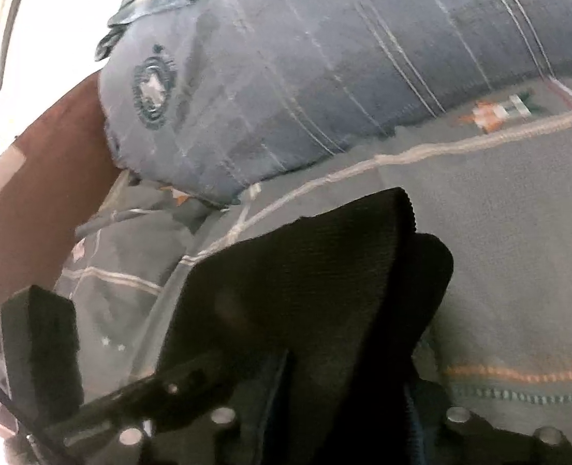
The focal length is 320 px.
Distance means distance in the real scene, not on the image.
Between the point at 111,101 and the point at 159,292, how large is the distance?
1.499 ft

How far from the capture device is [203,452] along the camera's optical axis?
0.200ft

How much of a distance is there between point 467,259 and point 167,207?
0.545m

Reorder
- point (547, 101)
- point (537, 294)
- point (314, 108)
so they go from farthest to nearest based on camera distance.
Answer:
1. point (314, 108)
2. point (547, 101)
3. point (537, 294)

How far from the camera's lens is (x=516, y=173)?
0.565 ft

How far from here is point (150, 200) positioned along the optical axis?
584 millimetres

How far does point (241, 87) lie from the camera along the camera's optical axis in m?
0.440

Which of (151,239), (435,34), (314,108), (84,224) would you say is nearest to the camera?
(435,34)

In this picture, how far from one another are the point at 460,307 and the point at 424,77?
11.51 inches

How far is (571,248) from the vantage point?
0.371 feet

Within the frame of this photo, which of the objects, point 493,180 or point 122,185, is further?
point 122,185

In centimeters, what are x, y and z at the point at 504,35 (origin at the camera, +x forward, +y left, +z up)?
(23.7, -22.1, 22.8)

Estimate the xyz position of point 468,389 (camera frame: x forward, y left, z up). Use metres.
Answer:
(0.111, -0.079, -0.068)

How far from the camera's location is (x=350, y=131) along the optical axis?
40.7 centimetres

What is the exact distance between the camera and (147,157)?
2.040 ft

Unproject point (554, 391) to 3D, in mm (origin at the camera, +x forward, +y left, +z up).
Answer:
(82, -106, -62)

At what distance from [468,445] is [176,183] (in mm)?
633

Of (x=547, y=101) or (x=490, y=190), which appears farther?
(x=547, y=101)

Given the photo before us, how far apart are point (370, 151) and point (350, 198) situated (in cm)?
9.2

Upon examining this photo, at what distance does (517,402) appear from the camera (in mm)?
91

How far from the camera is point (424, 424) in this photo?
0.065 meters

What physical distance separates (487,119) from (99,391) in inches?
22.85
